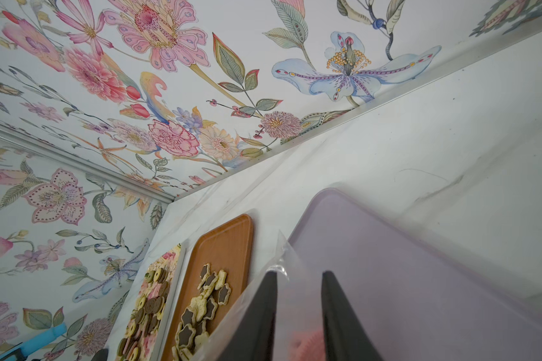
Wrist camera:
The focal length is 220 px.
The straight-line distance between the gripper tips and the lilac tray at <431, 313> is 5.9 inches.
